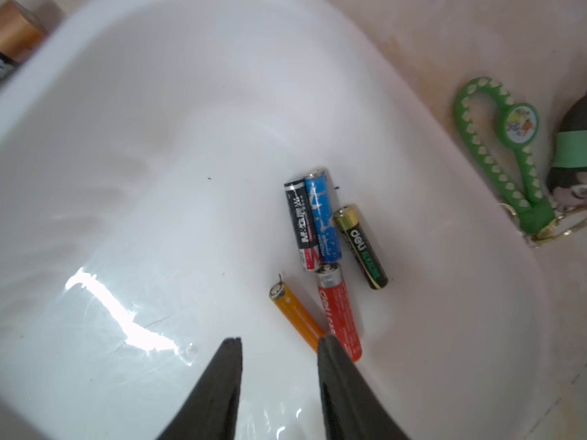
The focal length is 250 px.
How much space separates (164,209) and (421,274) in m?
0.14

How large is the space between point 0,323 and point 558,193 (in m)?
0.29

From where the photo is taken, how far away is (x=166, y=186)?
115 mm

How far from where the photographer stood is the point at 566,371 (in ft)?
0.58

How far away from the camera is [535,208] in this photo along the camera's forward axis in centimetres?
14.9

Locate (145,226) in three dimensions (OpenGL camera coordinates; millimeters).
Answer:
(-72, -3, -115)

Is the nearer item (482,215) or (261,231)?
(261,231)

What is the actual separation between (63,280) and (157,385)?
0.07 meters

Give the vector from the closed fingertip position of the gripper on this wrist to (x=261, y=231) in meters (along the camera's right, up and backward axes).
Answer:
(-0.011, 0.044, -0.030)

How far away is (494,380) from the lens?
16.8 centimetres

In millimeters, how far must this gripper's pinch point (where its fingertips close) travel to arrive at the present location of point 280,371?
52

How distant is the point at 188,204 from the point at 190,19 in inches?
3.10

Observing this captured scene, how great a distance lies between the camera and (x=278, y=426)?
0.14 m

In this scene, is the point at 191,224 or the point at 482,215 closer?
the point at 191,224

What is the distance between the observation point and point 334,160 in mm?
130

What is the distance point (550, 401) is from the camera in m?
0.18

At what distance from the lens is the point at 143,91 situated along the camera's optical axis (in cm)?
10.8

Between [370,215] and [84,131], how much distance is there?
145 mm

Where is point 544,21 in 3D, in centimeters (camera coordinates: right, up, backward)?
(13.8, 10.2, -14.4)

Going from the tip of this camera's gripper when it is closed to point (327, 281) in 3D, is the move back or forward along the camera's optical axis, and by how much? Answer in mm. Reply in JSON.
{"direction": "forward", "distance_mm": 30}

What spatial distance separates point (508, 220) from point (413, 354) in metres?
0.09

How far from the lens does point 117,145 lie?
0.357 ft

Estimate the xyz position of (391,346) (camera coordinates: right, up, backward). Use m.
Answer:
(0.057, -0.069, -0.151)

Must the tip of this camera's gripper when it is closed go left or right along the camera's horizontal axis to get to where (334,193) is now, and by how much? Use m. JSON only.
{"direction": "right", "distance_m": 0.027}

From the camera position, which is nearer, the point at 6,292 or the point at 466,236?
the point at 6,292
